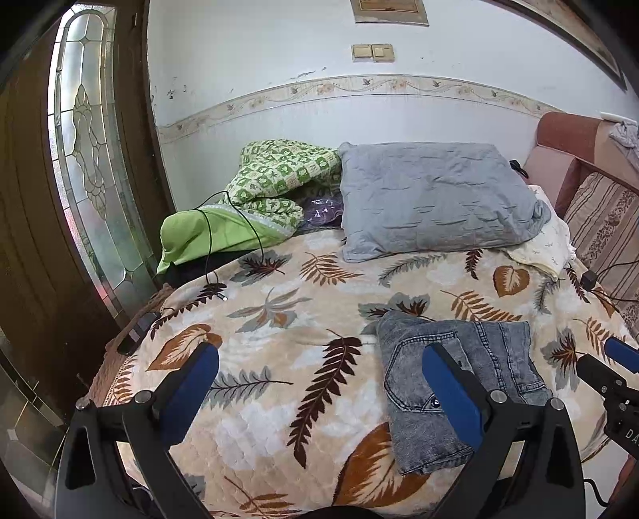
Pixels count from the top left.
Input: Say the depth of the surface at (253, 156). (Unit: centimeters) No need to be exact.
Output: 87 centimeters
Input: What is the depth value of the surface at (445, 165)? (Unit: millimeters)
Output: 629 millimeters
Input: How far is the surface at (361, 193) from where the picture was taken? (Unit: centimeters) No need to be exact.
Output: 67 centimeters
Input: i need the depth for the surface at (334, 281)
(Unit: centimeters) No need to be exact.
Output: 57 centimeters
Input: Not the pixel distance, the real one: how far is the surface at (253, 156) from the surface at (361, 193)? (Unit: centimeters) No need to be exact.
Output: 49 centimeters
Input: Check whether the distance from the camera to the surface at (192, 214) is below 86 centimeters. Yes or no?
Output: Yes
